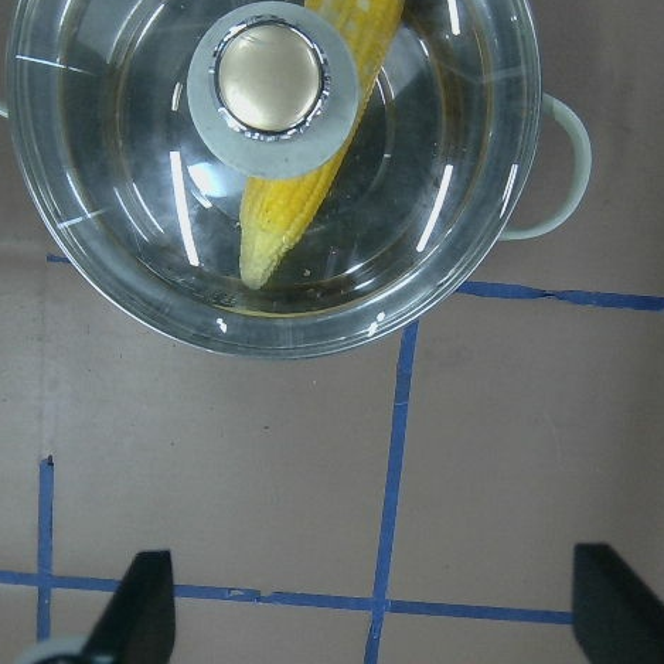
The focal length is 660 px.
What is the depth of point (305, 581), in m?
0.481
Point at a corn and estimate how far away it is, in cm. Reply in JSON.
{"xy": [363, 12], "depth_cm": 32.9}
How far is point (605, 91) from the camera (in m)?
0.430
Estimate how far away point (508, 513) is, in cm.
47.5
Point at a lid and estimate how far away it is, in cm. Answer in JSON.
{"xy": [170, 105], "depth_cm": 39.1}
